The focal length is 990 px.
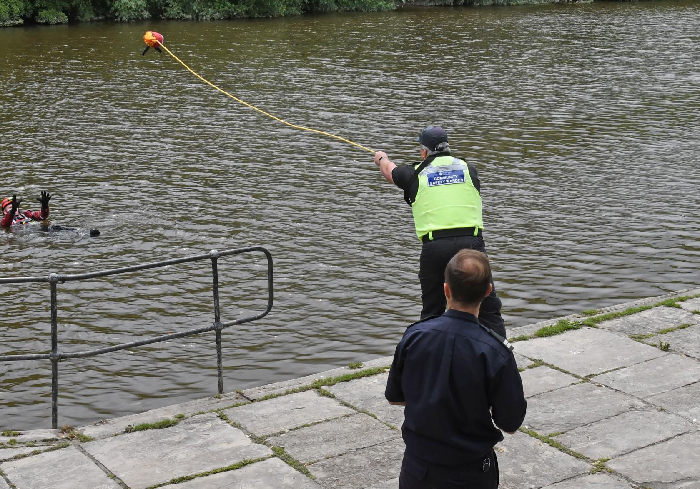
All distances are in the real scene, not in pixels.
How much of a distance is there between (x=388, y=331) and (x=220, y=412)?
2.84 metres

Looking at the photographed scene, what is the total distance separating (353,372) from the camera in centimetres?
825

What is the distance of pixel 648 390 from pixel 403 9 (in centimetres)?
4510

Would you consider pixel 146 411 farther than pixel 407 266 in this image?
No

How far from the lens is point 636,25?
138 ft

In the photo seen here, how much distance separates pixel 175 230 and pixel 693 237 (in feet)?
22.6

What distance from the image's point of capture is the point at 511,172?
16570 mm

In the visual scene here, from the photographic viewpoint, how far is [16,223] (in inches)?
518

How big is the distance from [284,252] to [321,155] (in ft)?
19.2

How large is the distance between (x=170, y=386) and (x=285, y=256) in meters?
3.77

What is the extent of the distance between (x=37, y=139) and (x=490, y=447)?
16.4 meters

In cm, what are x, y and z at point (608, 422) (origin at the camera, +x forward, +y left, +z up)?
(715, -186, -129)

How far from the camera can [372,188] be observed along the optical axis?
15.7 meters

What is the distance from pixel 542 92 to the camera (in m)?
24.5

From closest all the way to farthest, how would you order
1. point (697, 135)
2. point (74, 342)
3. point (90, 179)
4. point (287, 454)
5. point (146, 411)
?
1. point (287, 454)
2. point (146, 411)
3. point (74, 342)
4. point (90, 179)
5. point (697, 135)

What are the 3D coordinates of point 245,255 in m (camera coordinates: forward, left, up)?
(12.47, 1.32, -0.14)

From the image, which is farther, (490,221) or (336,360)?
(490,221)

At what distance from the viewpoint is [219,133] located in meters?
19.7

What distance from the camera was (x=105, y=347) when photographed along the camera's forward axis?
27.4 ft

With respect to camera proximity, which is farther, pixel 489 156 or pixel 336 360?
pixel 489 156

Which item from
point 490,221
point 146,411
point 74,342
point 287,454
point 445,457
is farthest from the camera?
point 490,221

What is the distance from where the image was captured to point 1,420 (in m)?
8.17

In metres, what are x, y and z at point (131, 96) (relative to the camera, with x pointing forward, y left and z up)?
(23.79, 5.26, 3.58)
